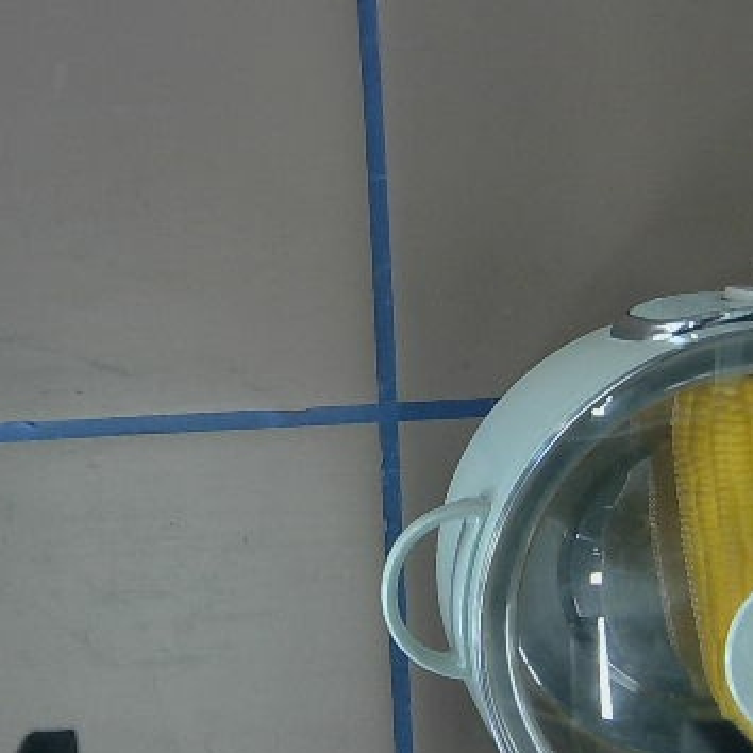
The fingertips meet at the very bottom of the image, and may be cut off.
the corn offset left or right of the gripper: 17 cm to the right
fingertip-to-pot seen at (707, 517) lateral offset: 17 cm to the right
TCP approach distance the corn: 26 cm
